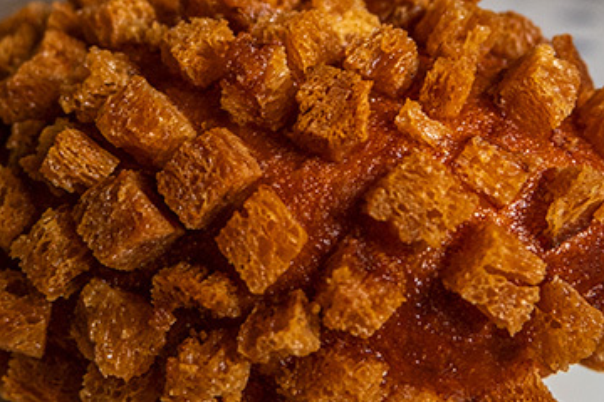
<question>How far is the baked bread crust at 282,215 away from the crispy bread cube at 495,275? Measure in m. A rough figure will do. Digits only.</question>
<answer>0.03</answer>
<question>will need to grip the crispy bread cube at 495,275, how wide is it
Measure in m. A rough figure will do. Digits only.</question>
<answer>0.01</answer>
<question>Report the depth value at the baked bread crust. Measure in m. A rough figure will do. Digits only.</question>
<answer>0.21</answer>
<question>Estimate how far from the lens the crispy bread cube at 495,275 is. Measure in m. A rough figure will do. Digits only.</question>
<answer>0.21</answer>
